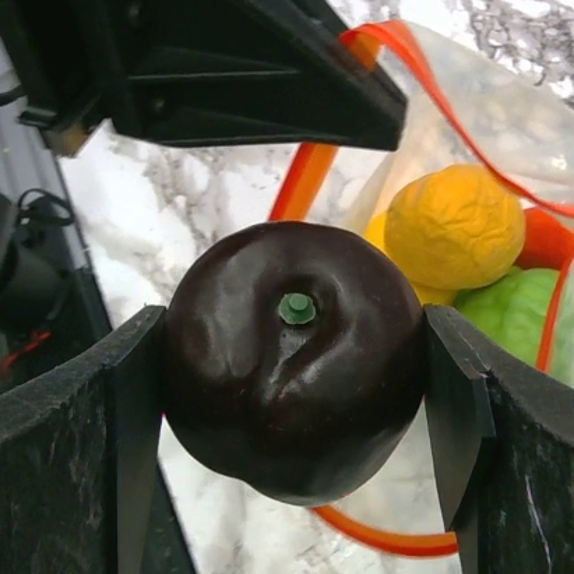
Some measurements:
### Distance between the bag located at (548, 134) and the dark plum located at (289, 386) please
Around 14.4 inches.

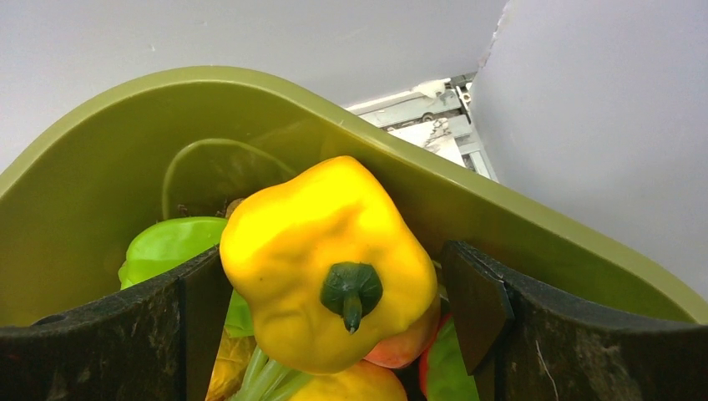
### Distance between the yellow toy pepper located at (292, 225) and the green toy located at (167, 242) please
Around 3.5 inches.

